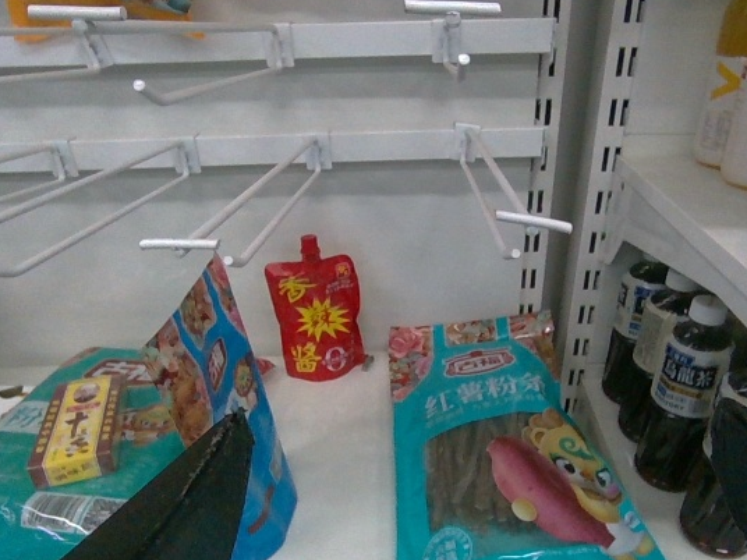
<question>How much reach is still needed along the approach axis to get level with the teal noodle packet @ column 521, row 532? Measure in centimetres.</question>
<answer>about 20 centimetres</answer>
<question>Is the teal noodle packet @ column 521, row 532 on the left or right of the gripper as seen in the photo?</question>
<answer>right</answer>
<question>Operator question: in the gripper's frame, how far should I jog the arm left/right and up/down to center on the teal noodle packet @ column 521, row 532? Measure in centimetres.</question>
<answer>6 centimetres right, 29 centimetres down</answer>
